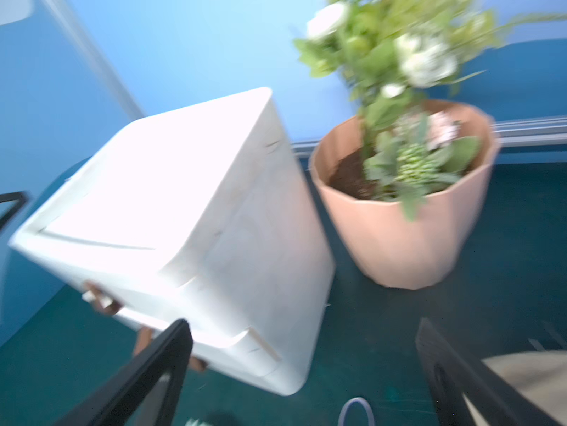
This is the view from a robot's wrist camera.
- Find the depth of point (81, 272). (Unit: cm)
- 22.1 centimeters
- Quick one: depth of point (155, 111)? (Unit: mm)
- 741 millimeters
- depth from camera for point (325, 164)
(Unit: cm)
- 34.5 centimeters
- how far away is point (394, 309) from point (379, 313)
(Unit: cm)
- 2.1 centimeters
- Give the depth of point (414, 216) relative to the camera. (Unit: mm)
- 216 millimeters
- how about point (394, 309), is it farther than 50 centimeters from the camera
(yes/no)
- no
